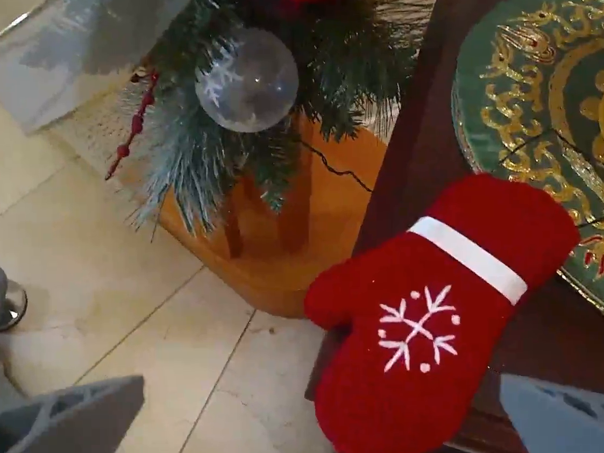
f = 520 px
Input: If the mitten were knocked straight sideways toward the farther of the photo's left and right edges, which edge would it head for, left or right? Format: JSON
Output: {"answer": "left"}
Input: If someone meant to list the ornament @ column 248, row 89 and the mitten from right to left but mistakenly went left to right, which would they name first, the mitten or the ornament? Format: JSON
Output: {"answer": "the ornament"}
Input: Compared with the mitten, does the ornament need the focus ring turned more toward infinity? Format: JSON
Output: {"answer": "yes"}
Input: If this picture were rotated 90 degrees clockwise, which of the ornament or the mitten would be further left? Format: JSON
Output: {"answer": "the mitten"}
